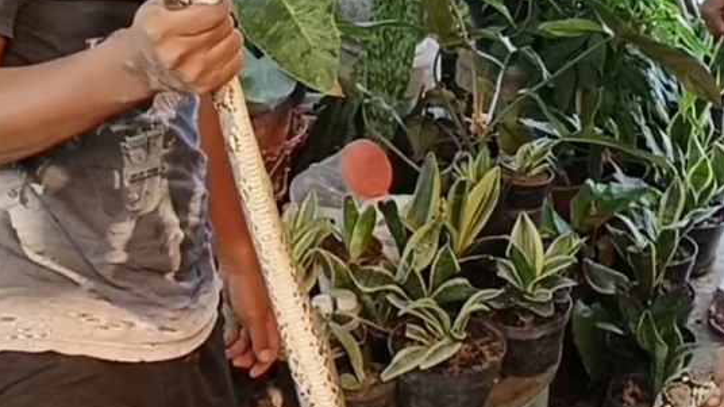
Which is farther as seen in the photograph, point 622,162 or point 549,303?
point 622,162

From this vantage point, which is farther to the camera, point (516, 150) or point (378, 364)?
point (516, 150)

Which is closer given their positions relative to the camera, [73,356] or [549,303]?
[73,356]

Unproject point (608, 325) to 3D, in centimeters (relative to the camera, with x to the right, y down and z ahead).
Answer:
(48, 24, 247)

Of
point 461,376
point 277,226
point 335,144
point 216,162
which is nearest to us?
point 277,226

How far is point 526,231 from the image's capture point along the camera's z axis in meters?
2.06

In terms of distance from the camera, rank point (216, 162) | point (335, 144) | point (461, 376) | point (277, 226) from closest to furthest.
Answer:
point (277, 226)
point (216, 162)
point (461, 376)
point (335, 144)

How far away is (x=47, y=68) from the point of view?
1.10 meters

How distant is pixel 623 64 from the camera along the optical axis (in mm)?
2864

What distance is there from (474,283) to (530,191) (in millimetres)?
246

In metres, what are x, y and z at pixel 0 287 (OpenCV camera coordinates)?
(-0.35, 0.08, 1.27)

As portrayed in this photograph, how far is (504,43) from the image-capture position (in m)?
2.60

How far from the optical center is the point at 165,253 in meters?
1.35

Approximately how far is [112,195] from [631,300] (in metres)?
1.41

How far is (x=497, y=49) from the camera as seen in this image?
2.72 metres

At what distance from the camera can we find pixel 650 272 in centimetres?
253

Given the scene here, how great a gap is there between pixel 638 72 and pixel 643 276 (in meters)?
0.58

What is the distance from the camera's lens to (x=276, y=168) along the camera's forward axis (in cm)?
232

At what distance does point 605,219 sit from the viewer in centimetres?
255

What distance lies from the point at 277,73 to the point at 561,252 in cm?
55

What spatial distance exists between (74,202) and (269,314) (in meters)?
0.46

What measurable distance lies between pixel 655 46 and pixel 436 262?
0.64 meters

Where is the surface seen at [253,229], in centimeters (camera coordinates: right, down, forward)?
(-10, 2, 124)
